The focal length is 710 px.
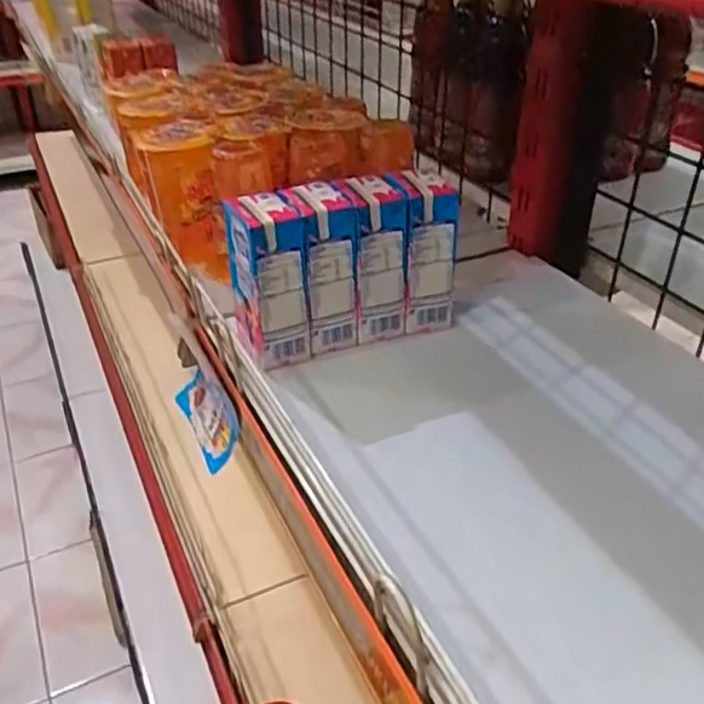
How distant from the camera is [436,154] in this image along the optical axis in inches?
33.29

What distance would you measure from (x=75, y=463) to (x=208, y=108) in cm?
112.2

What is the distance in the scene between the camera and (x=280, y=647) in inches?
28.73

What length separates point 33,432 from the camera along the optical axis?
1.678 m

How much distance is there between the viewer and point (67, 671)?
1.159m

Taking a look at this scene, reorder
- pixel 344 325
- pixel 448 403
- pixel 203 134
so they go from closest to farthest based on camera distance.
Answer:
pixel 448 403 < pixel 344 325 < pixel 203 134

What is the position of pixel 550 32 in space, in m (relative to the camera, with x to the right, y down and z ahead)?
(0.161, -0.258, 0.574)

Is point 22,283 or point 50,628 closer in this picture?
point 50,628

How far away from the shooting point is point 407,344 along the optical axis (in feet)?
1.764

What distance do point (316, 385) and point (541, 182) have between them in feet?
1.022

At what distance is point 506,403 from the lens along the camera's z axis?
0.466m

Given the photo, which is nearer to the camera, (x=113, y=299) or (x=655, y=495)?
(x=655, y=495)

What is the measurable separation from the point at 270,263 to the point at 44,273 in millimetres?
1809

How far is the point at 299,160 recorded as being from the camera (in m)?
0.600

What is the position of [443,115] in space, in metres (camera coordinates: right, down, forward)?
(0.106, -0.274, 0.824)

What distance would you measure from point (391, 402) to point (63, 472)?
129.7 centimetres

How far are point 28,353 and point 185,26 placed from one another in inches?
36.47

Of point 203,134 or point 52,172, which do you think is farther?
point 52,172

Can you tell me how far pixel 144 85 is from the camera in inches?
29.68

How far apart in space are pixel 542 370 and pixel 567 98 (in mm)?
248

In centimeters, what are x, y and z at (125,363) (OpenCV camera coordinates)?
(-36.3, 1.8, 113.8)

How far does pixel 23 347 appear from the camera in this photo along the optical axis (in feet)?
6.256

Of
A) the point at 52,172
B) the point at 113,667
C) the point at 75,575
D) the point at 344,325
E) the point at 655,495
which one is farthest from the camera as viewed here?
the point at 52,172
